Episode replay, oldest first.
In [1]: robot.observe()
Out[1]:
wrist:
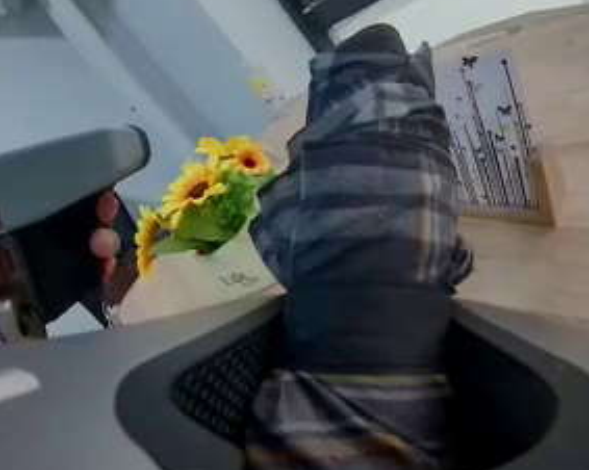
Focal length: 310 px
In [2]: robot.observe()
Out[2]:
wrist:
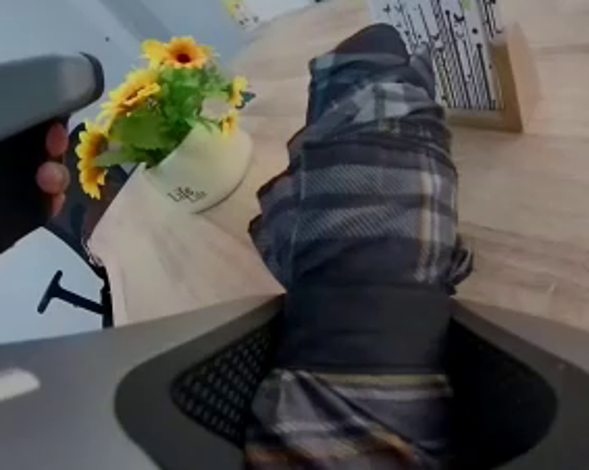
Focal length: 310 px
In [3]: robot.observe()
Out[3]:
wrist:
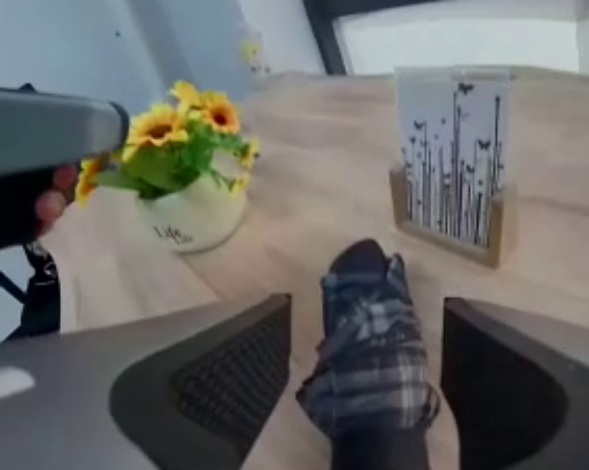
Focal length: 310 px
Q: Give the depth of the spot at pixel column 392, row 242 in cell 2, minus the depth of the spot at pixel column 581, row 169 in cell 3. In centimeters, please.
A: -12.7
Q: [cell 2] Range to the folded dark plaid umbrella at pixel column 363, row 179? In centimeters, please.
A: 9.3
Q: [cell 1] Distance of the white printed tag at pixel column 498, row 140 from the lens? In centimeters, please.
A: 18.0
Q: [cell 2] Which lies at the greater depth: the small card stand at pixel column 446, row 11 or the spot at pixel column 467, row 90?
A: spot at pixel column 467, row 90
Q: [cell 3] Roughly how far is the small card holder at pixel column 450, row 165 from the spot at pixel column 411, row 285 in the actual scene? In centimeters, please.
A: 9.9
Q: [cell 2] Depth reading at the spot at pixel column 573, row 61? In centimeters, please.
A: 13.4
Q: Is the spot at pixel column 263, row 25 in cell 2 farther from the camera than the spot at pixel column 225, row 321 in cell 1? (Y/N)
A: Y
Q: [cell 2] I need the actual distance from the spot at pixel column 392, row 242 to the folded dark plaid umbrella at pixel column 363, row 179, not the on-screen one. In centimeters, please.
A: 2.1
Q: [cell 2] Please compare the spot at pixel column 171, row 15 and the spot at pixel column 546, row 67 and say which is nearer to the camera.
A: spot at pixel column 546, row 67
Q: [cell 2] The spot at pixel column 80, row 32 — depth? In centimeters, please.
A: 112.9
